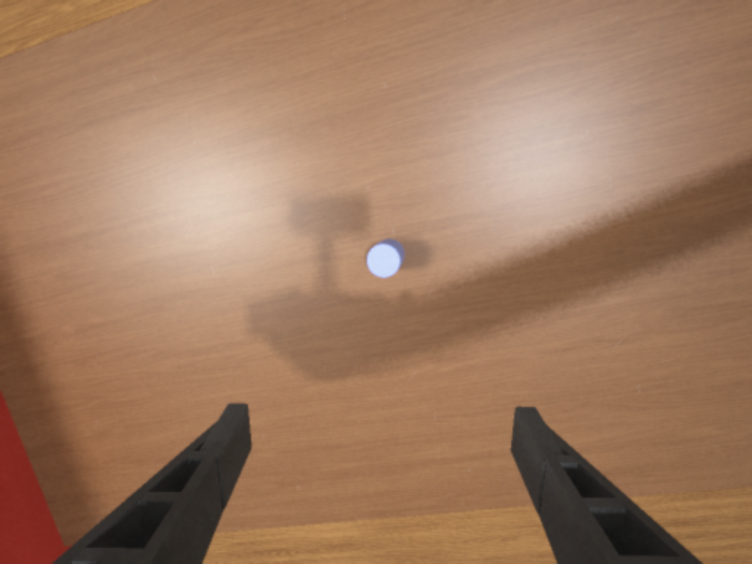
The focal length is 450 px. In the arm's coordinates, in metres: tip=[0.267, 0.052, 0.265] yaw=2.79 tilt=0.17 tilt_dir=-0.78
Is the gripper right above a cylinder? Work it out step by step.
Cylinder: pixel (385, 257)
Spot straight below the gripper: (428, 265)
Error right in the picture: about -0.035 m
Error up in the picture: about 0.013 m
Picture right, in the arm's axes = (cos(yaw), sin(yaw)) = (cos(2.79), sin(2.79)) = (-0.939, 0.344)
Picture up, in the arm's axes = (-sin(yaw), cos(yaw)) = (-0.344, -0.939)
Move = error right * picture right + error up * picture up = -0.035 * (-0.939, 0.344) + 0.013 * (-0.344, -0.939) = (0.028, -0.024) m
Target = tip + move = (0.267, 0.052) + (0.028, -0.024) = (0.295, 0.028) m
Length of the move = sqrt(0.028^2 + (-0.024)^2) = 0.037 m
Lined up (within 0.02 m)? 0.037 >= 0.02, so no
